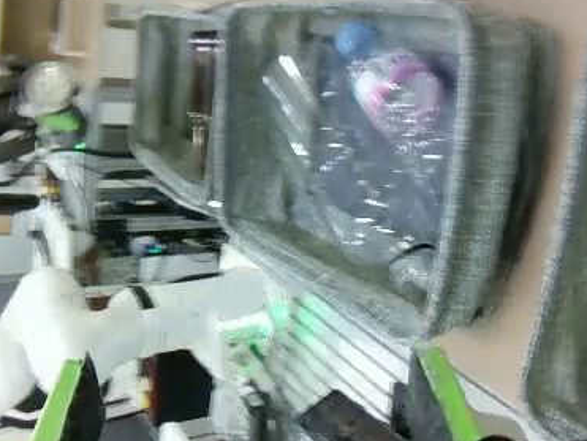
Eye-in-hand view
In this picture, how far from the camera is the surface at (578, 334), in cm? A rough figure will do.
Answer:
30 cm
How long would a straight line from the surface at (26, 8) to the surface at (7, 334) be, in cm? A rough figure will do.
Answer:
187 cm
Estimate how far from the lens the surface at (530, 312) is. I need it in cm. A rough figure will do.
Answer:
38 cm
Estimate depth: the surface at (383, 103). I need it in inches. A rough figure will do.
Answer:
18 in
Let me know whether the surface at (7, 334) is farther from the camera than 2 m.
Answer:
Nope
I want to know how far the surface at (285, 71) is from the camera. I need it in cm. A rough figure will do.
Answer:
56 cm
